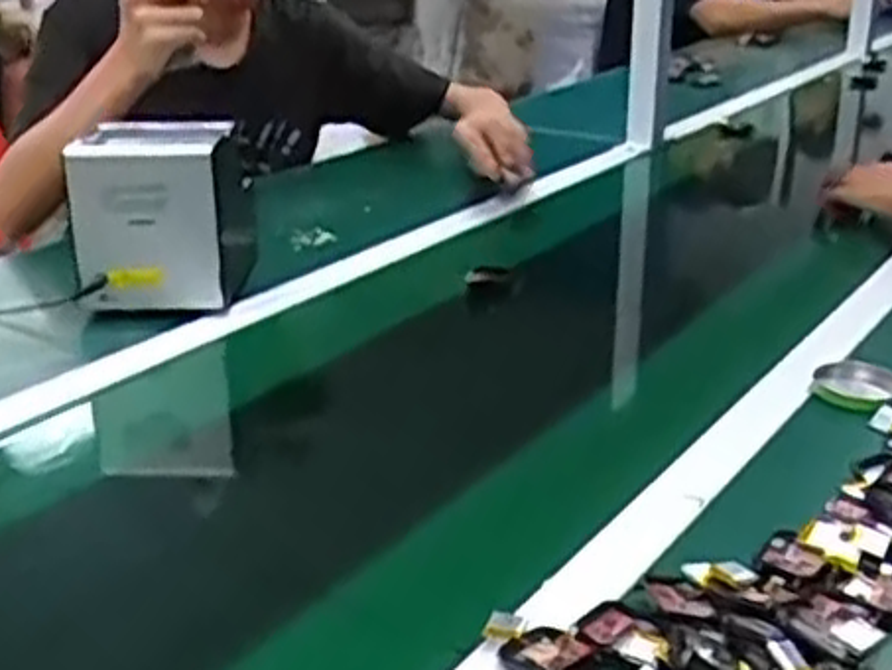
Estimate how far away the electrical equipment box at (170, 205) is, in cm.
107.6
